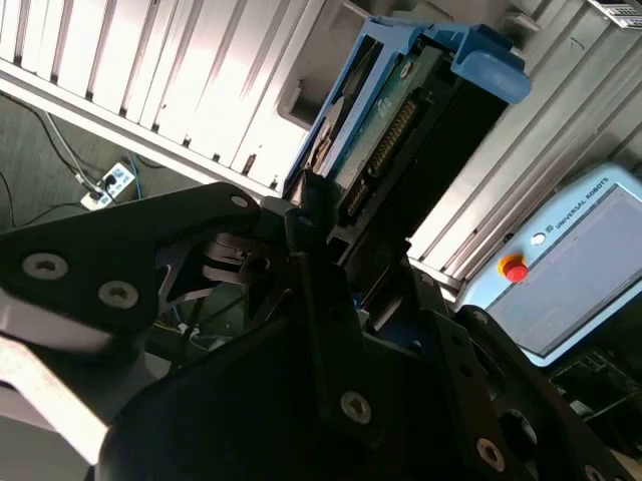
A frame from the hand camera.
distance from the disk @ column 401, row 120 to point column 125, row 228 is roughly 76mm
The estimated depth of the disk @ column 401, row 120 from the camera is 111mm.
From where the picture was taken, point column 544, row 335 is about 617mm away.
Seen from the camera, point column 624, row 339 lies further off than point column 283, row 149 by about 1259mm.
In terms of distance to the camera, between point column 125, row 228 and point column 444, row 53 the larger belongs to point column 444, row 53.
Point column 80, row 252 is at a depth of 73mm.
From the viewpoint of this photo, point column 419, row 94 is 106mm away.
